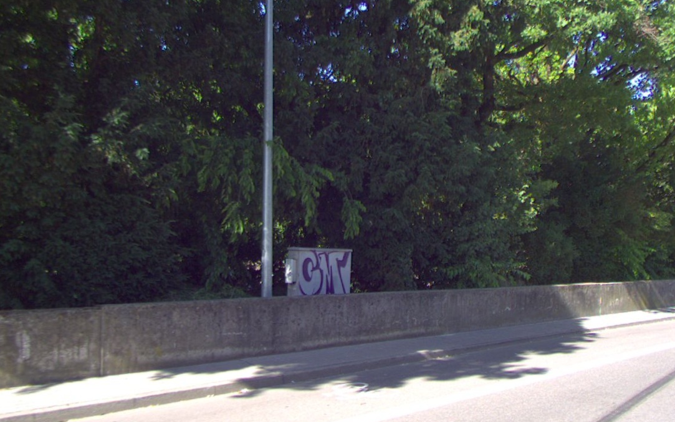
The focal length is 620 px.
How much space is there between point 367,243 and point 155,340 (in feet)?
18.2

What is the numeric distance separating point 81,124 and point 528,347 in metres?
7.91

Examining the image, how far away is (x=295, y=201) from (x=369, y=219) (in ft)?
4.64

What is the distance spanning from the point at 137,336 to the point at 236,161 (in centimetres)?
376

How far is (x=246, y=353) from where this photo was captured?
830cm

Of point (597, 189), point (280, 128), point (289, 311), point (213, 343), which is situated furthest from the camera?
point (597, 189)

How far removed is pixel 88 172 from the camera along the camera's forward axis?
804 cm

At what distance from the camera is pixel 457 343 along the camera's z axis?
10.3m

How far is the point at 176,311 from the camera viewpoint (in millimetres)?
7582

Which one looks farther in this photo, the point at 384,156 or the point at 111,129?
the point at 384,156

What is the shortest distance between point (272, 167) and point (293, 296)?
2.24 meters

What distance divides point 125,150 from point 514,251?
31.0 ft

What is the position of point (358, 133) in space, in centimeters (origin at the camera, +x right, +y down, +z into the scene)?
(39, -138, 1177)

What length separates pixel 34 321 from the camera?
251 inches

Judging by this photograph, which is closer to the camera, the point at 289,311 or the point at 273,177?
the point at 289,311

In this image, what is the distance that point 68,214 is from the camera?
325 inches

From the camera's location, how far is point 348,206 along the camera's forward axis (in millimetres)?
11452

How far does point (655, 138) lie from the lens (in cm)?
2152

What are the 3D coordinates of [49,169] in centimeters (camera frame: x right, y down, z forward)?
(-364, -52, 764)

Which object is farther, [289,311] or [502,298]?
[502,298]

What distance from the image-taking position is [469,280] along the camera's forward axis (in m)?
13.6

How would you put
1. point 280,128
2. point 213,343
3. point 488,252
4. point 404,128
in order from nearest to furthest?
point 213,343, point 280,128, point 404,128, point 488,252

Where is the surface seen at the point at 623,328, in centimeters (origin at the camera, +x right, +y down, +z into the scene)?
(617, 245, 1376)
